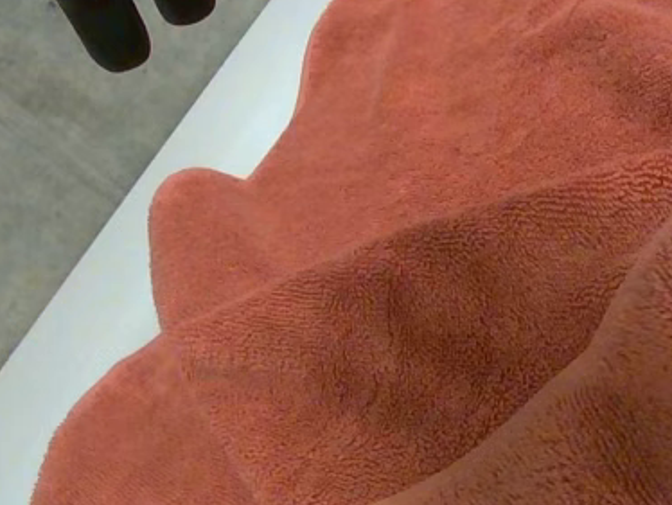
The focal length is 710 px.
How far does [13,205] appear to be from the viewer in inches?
24.26

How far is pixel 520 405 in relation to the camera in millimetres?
207

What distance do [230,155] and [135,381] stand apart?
212mm

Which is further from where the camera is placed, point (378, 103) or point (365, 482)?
point (378, 103)

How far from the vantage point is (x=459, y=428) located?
0.218 metres

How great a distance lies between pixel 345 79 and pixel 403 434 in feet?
0.864

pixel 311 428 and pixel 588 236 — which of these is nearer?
pixel 588 236

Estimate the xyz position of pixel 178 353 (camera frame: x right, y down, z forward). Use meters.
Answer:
(-0.063, 0.040, 0.294)

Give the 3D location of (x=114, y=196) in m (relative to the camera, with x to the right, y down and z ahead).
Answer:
(-0.204, -0.052, 0.666)

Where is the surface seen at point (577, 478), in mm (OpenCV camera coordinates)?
(58, 54, 168)

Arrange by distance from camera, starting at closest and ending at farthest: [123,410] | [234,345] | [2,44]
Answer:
[234,345] < [123,410] < [2,44]

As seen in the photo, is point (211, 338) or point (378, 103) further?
point (378, 103)

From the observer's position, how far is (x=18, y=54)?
61.3cm

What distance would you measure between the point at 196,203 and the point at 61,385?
0.189m

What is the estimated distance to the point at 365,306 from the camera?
24.8cm

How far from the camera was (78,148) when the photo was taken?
2.117 ft

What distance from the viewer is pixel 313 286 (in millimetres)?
261

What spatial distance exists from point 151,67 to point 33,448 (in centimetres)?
37.6

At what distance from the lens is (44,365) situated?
539mm

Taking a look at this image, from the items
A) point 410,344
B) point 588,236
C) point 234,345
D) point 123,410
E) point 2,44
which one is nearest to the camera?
point 588,236

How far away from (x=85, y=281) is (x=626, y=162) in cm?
49.7

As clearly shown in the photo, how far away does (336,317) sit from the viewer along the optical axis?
254 mm

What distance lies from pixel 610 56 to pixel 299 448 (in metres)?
0.188
